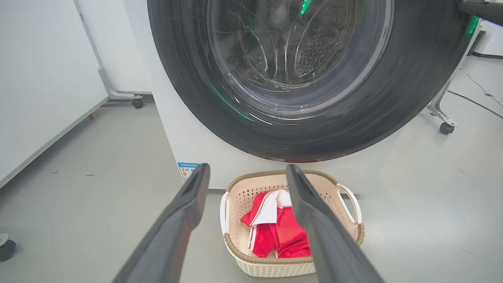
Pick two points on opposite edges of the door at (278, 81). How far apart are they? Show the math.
Physical span: about 45.8 cm
Opposite edges: (170, 81), (448, 81)
Span in the image = 448 - 170 = 278 px
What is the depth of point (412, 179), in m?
0.678
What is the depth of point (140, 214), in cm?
57.5
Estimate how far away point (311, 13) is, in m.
0.339
